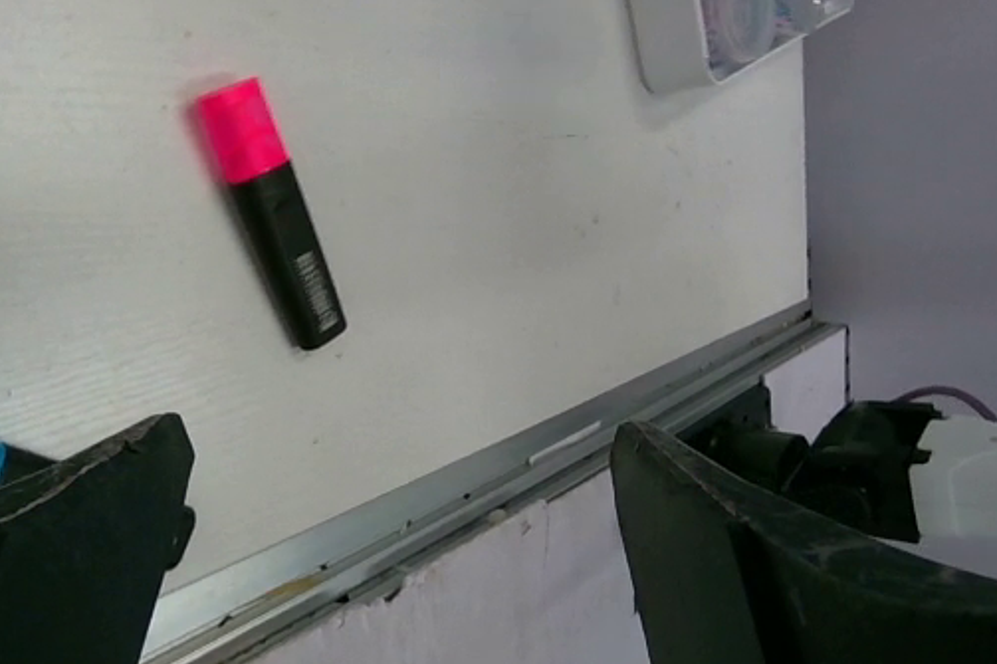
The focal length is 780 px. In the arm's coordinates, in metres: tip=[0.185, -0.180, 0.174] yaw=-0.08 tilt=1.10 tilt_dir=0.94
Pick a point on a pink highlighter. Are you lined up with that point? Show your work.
Pink highlighter: pixel (268, 213)
Spot straight below the gripper: (74, 390)
Error right in the image: about 0.064 m
Error up in the image: about 0.064 m
Image right, in the arm's axes = (cos(yaw), sin(yaw)) = (cos(-0.08), sin(-0.08)) = (0.997, -0.080)
Image up, in the arm's axes = (-sin(yaw), cos(yaw)) = (0.080, 0.997)
Move = error right * image right + error up * image up = 0.064 * (0.997, -0.080) + 0.064 * (0.080, 0.997) = (0.069, 0.059) m
Goal = tip + move = (0.185, -0.180) + (0.069, 0.059) = (0.254, -0.121) m
Distance to move = sqrt(0.069^2 + 0.059^2) = 0.091 m
Lined up (within 0.02 m)? 0.091 >= 0.02, so no
